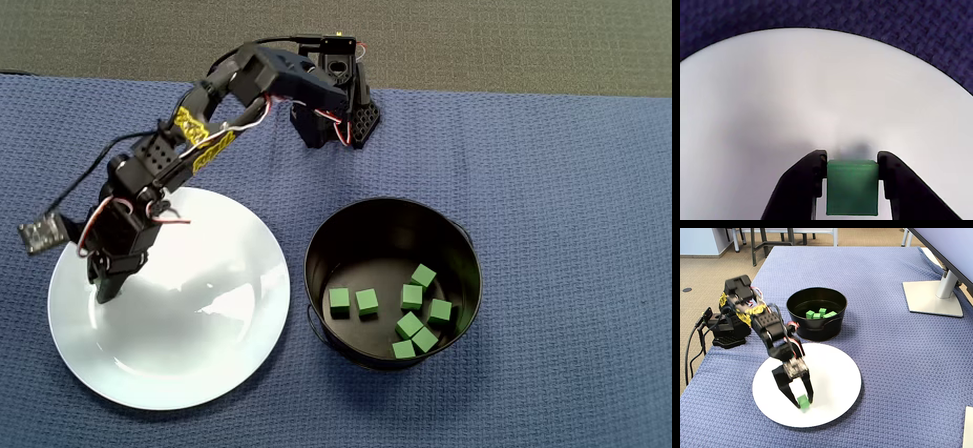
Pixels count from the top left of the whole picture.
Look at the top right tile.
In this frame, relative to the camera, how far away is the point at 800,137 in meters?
0.13

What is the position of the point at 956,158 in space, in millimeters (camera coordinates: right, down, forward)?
(59, 26, 118)

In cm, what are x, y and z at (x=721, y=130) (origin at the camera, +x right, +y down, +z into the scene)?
(-6.6, 1.2, 12.0)

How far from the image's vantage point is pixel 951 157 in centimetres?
11.8

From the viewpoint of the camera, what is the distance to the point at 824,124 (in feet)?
0.41

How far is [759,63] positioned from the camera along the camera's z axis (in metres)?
0.11

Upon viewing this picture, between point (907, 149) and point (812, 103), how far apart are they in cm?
5.3

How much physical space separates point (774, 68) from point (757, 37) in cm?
1.7

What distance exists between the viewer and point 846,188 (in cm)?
10.0

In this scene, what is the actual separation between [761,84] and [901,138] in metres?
0.07

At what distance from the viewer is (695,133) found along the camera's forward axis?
11.5 centimetres

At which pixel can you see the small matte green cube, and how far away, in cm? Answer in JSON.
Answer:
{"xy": [853, 187], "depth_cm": 10.0}

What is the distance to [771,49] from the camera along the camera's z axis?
0.353 feet

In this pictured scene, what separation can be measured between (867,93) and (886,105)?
11 millimetres

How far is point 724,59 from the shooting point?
0.10 metres
